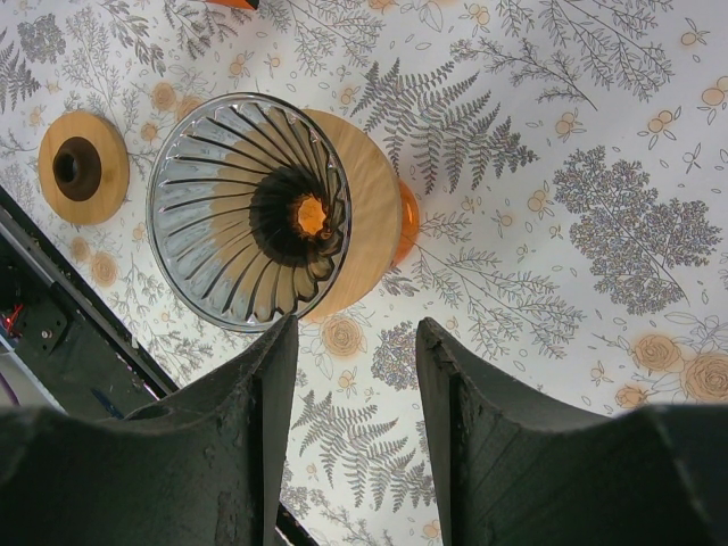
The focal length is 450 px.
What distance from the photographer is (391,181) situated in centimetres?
23.9

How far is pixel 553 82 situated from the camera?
33.2 centimetres

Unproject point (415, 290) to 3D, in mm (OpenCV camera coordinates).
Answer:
(46, 14, 383)

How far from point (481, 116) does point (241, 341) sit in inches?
11.97

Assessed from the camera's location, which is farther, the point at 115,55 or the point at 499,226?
the point at 115,55

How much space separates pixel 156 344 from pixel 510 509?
0.49m

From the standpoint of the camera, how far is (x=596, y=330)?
0.34m

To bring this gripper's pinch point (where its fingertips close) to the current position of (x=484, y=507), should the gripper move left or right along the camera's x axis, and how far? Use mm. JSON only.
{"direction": "right", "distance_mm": 22}

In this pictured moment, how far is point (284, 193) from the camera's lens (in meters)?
0.27

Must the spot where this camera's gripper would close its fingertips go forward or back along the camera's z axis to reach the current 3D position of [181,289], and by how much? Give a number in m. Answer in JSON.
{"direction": "forward", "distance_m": 0.074}

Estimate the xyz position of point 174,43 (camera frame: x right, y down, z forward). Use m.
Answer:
(-0.185, -0.228, 0.435)

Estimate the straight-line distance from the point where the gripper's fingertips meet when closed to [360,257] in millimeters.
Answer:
102

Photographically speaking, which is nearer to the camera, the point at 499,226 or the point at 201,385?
the point at 201,385

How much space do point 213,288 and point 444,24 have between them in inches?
10.98

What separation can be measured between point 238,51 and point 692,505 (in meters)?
0.47

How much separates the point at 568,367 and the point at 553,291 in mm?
62

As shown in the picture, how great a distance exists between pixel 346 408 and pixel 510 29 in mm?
347

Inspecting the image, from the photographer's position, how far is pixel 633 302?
1.083 ft

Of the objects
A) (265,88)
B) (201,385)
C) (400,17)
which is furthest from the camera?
(265,88)

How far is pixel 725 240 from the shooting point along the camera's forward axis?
1.010ft

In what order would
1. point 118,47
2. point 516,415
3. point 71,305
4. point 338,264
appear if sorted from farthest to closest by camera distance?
1. point 71,305
2. point 118,47
3. point 338,264
4. point 516,415

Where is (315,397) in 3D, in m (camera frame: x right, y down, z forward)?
(-0.044, 0.118, 0.426)

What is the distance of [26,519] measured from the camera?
0.03 metres

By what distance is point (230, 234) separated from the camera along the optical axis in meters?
0.25

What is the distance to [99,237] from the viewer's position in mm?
493

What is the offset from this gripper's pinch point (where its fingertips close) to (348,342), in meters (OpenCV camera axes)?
(-0.010, 0.045, 0.259)
